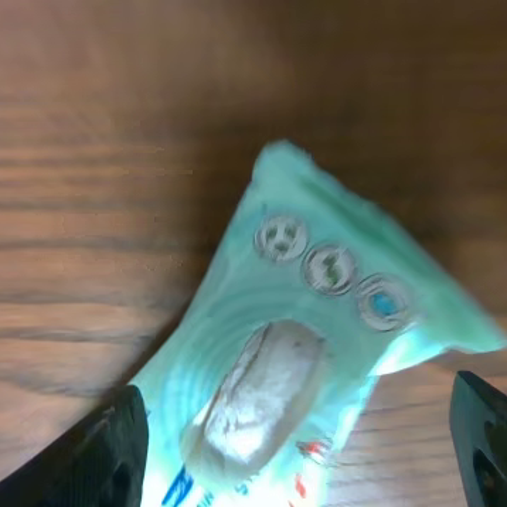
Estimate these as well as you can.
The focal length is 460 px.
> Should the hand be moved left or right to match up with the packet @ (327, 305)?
right
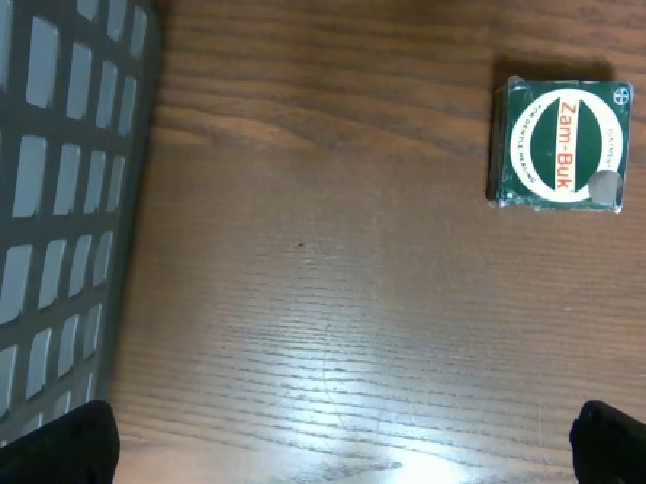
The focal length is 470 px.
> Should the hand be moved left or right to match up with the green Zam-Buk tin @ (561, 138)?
right
